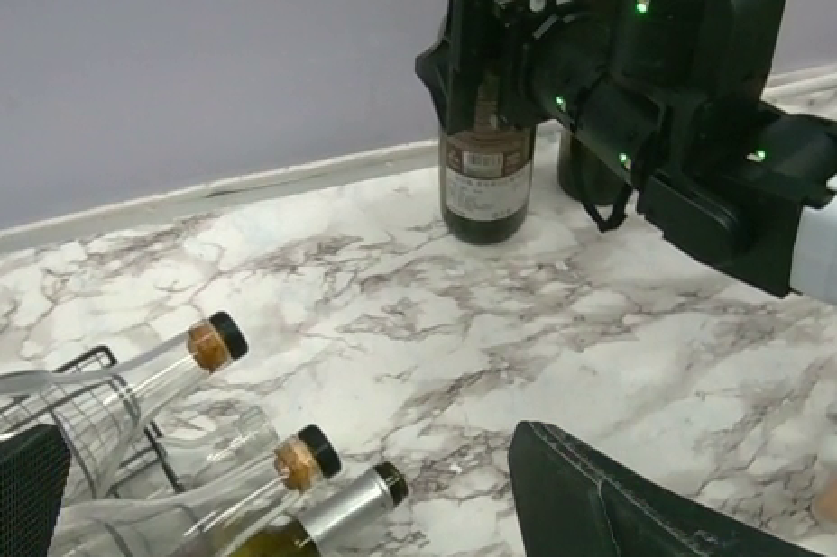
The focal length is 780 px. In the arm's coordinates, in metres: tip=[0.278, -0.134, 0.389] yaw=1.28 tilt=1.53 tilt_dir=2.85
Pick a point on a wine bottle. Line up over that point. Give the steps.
Wine bottle: at (139, 552)
Spot straight below the gripper: below the picture
Gap right in the picture: about -0.100 m
Gap up in the picture: about 0.068 m
Picture right, in the arm's axes = (cos(yaw), sin(yaw)) = (cos(1.28), sin(1.28)) = (0.287, 0.958)
Picture up, in the arm's axes = (-sin(yaw), cos(yaw)) = (-0.958, 0.287)
Move = gap right * picture right + gap up * picture up = -0.100 * (0.287, 0.958) + 0.068 * (-0.958, 0.287) = (-0.094, -0.076) m
Target = tip + move = (0.278, -0.134) + (-0.094, -0.076) = (0.184, -0.210) m
Length of the move = sqrt((-0.094)^2 + (-0.076)^2) = 0.121 m
Already lined up (within 0.02 m)? 0.121 >= 0.02, so no
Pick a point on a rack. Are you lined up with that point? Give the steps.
Rack: at (71, 404)
Spot straight below the gripper: below the picture
Gap right in the picture: about -0.151 m
Gap up in the picture: about 0.156 m
Picture right, in the arm's axes = (cos(yaw), sin(yaw)) = (cos(1.28), sin(1.28)) = (0.287, 0.958)
Picture up, in the arm's axes = (-sin(yaw), cos(yaw)) = (-0.958, 0.287)
Move = gap right * picture right + gap up * picture up = -0.151 * (0.287, 0.958) + 0.156 * (-0.958, 0.287) = (-0.193, -0.100) m
Target = tip + move = (0.278, -0.134) + (-0.193, -0.100) = (0.085, -0.234) m
Length of the move = sqrt((-0.193)^2 + (-0.100)^2) = 0.217 m
Lined up (within 0.02 m)? 0.217 >= 0.02, so no
